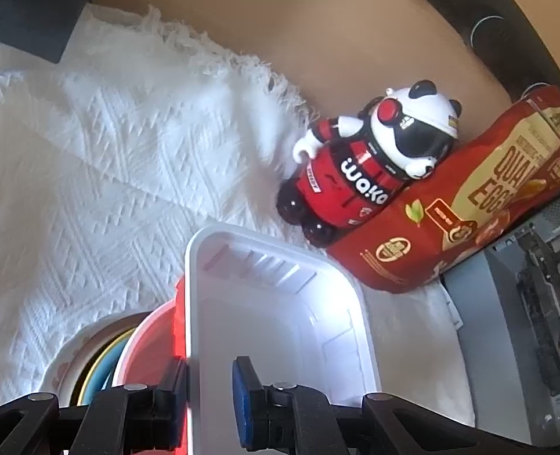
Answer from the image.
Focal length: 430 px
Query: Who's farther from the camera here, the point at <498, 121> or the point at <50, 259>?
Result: the point at <498, 121>
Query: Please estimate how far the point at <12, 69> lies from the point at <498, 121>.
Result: approximately 44.0cm
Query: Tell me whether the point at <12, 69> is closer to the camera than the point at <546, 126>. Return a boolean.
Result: true
